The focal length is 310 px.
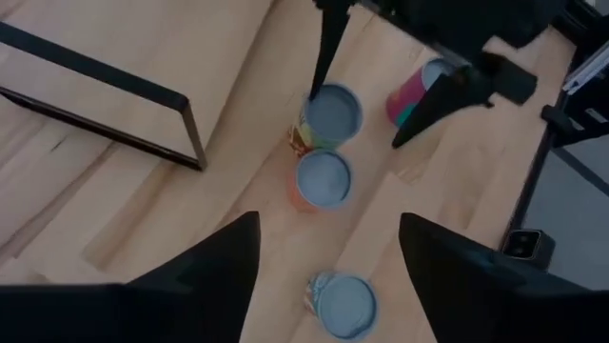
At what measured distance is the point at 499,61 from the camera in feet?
0.685

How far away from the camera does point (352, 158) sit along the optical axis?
1.320ft

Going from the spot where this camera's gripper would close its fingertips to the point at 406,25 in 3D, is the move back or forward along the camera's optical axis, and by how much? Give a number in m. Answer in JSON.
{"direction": "forward", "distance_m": 0.106}

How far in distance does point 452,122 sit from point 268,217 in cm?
30.8

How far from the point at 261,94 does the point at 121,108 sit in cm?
15.6

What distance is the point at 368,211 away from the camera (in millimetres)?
394

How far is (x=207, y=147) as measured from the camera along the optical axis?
35.7 centimetres

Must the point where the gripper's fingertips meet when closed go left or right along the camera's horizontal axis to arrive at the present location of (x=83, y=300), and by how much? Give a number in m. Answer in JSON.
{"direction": "left", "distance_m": 0.035}

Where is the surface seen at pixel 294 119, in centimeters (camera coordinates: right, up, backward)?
(-1.5, 6.9, -39.2)

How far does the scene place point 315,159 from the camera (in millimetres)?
333

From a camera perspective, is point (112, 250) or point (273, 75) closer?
point (112, 250)

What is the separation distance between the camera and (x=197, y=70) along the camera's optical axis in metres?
0.325

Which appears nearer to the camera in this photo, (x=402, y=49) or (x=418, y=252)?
(x=418, y=252)

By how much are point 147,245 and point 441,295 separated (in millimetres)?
315

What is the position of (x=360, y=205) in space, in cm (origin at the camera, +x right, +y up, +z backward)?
(6.8, -3.9, -39.2)

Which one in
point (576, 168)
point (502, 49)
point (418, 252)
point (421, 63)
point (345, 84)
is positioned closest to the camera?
point (418, 252)

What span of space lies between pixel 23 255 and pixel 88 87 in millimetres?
172

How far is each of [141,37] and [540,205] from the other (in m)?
2.061

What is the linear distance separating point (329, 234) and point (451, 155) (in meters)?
0.220

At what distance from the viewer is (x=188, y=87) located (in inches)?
12.55

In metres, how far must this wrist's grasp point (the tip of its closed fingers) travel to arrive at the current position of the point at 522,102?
0.190

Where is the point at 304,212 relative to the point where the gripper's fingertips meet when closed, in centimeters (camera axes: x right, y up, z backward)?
(-1.3, -2.7, -26.2)

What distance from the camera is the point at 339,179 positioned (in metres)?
0.336

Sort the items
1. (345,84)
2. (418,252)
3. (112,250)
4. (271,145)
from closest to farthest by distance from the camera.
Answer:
1. (418,252)
2. (112,250)
3. (271,145)
4. (345,84)

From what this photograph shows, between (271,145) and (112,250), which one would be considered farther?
(271,145)

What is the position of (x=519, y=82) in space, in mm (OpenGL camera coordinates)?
(145, 63, -209)

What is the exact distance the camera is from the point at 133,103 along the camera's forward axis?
0.301m
